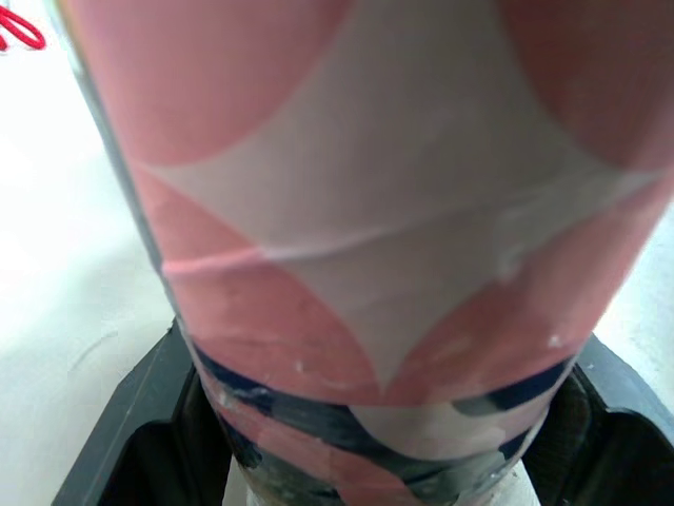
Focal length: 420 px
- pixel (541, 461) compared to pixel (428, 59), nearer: pixel (428, 59)
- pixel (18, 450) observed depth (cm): 8.7
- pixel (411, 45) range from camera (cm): 3.8
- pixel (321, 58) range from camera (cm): 3.9
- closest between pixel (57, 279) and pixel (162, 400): pixel (162, 400)
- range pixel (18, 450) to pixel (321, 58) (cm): 10.2
